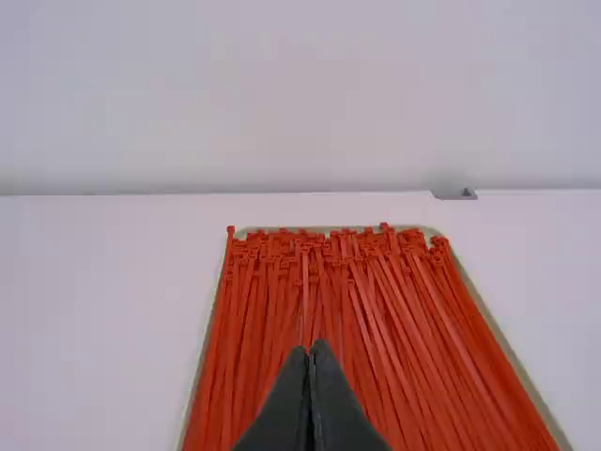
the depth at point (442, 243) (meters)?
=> 0.431
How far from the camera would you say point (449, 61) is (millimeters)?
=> 502
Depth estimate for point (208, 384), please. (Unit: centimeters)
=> 27.7
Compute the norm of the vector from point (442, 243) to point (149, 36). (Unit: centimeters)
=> 44.9
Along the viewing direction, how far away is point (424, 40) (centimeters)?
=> 48.7
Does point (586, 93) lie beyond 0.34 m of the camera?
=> yes
